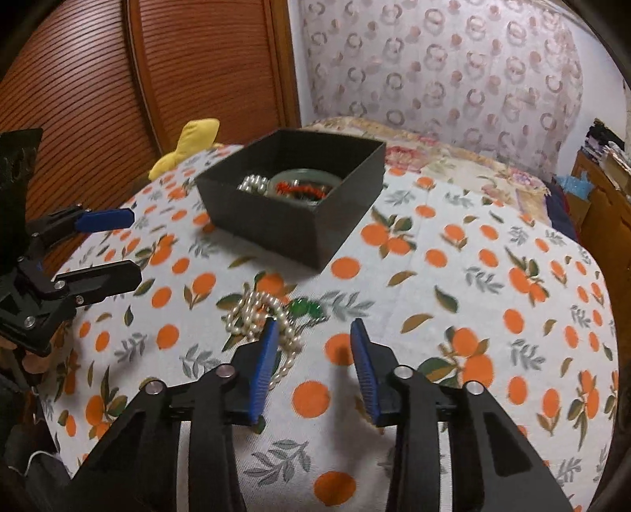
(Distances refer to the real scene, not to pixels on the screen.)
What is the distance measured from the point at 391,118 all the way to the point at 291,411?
2.13 meters

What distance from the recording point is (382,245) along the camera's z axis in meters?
0.19

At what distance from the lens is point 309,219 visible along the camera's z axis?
140mm

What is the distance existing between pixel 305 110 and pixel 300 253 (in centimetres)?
227.9

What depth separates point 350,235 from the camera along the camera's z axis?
20.0 cm

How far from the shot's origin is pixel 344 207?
17.0cm

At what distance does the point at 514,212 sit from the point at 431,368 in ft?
0.74

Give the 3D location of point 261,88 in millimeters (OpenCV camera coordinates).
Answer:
(-256, -868, 935)

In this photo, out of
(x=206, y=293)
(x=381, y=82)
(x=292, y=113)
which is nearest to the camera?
(x=206, y=293)

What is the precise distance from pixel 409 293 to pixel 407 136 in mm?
1261

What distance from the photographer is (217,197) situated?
0.600ft

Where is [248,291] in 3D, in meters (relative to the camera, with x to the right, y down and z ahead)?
(-0.047, 0.018, 0.170)

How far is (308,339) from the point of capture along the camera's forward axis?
0.14m

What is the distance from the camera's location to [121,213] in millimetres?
160

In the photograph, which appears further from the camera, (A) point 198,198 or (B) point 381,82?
(B) point 381,82

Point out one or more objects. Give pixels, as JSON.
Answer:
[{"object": "tangled cream pearl necklace", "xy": [262, 315]}]

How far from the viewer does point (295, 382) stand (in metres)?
0.13

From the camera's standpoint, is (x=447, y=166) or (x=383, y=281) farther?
(x=447, y=166)
